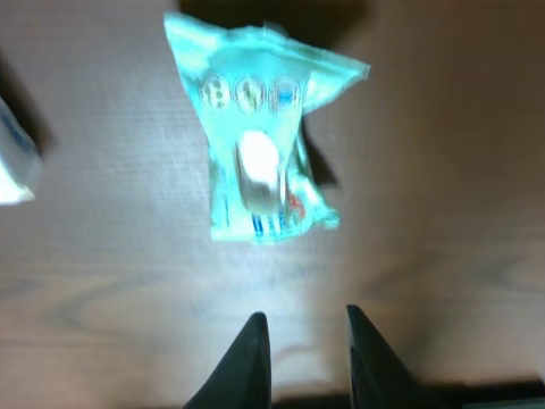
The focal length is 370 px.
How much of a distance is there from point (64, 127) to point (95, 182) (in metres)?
0.034

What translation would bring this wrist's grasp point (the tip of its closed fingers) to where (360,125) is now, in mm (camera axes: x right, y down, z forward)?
(43, -78, 105)

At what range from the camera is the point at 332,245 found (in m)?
0.253

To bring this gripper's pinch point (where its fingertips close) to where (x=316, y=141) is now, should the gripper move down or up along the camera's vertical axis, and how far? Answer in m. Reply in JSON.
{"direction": "up", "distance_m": 0.070}

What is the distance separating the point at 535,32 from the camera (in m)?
0.173

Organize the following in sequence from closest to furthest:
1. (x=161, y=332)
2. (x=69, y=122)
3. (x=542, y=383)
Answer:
(x=69, y=122) < (x=161, y=332) < (x=542, y=383)

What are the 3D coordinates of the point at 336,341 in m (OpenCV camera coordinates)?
(0.057, 0.121, 0.324)

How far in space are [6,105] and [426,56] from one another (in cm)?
20.5

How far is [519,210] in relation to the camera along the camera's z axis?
9.56 inches

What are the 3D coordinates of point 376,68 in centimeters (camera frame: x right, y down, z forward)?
(5.2, -6.8, 18.2)

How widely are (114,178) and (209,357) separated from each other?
0.189 meters

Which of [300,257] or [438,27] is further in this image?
[300,257]

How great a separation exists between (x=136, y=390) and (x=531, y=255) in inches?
14.34

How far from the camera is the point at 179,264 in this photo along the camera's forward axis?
0.257 meters

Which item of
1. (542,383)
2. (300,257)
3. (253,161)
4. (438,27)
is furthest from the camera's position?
(542,383)

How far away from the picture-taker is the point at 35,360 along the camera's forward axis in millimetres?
317

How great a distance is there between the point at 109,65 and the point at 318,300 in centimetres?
21.2

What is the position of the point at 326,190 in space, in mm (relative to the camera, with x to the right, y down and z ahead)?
(33, -9, 225)

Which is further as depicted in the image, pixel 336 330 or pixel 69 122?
pixel 336 330

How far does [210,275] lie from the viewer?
266 mm

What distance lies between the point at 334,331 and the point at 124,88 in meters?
0.246

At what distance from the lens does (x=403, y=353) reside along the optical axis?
1.127ft

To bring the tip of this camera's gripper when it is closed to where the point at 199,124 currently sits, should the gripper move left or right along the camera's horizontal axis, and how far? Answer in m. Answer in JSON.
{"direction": "left", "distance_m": 0.044}

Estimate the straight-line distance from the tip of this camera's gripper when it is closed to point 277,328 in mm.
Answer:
224

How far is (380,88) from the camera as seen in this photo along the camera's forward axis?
7.39 inches

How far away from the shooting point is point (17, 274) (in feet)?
0.841

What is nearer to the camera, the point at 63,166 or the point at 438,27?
the point at 438,27
